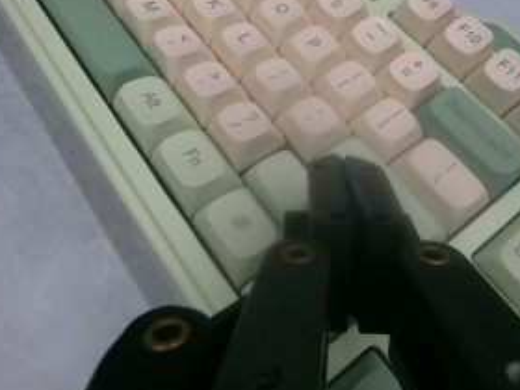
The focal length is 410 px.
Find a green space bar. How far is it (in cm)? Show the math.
Position in the image: (104, 47)
Edge pixels: (60, 33), (104, 2)
Apparent size = √((104 - 60)² + (33 - 2)²) = 54 px
True size ≈ 1.8 cm
Depth = focal length × true size / apparent size = 410 × 1.8 / 54 = 13.7 cm
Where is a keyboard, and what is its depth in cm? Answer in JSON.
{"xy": [233, 65], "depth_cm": 13.2}
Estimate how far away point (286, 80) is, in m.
0.127
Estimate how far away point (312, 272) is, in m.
0.068
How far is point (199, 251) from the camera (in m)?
0.106
